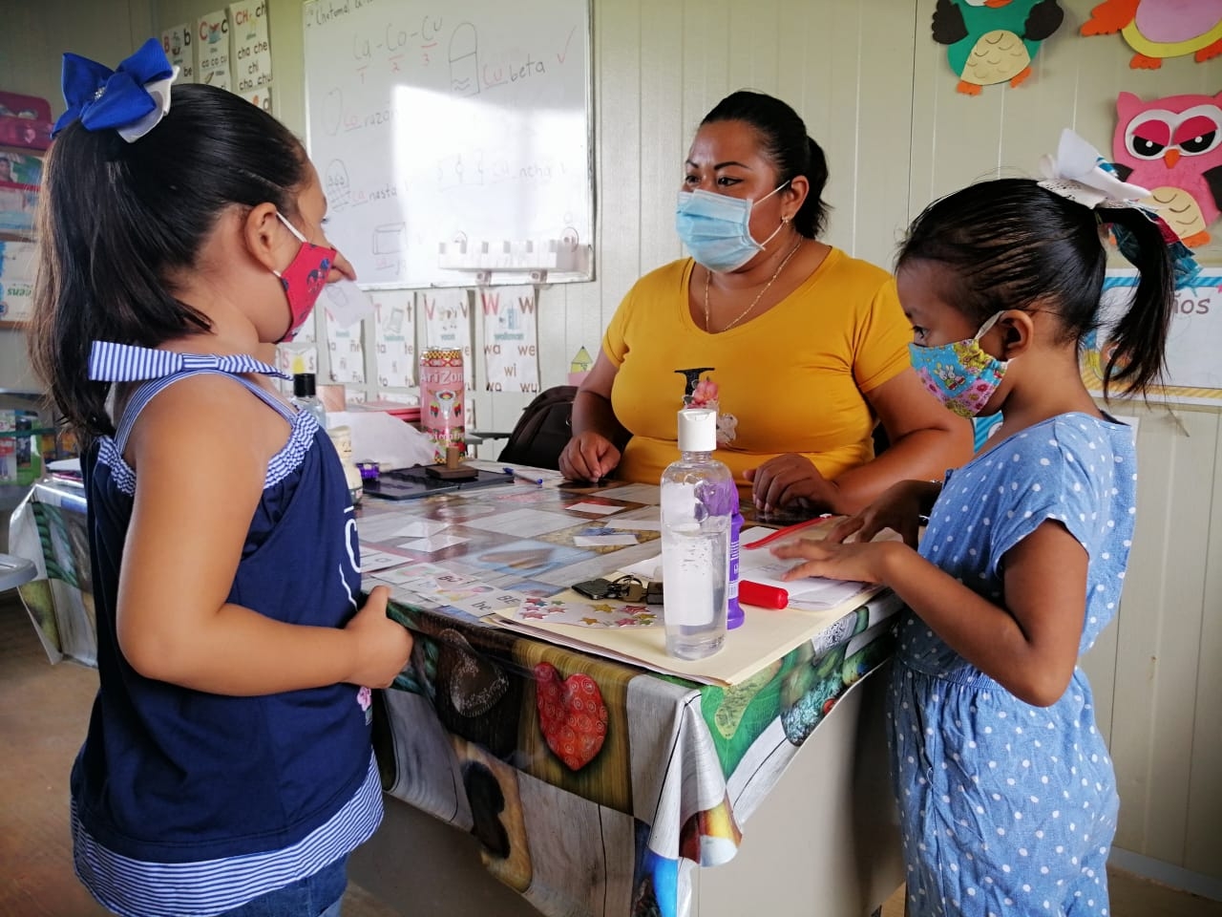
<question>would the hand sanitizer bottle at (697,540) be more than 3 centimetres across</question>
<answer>Yes</answer>
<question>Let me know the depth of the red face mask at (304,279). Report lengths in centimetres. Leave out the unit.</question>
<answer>102</answer>
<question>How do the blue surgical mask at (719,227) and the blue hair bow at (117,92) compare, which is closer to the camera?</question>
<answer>blue hair bow</answer>
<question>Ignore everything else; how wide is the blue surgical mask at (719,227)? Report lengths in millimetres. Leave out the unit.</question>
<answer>144</answer>
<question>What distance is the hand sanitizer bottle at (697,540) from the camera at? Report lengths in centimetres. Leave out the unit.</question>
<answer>92</answer>
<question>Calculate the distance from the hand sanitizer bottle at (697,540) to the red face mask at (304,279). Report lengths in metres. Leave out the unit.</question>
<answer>0.40</answer>
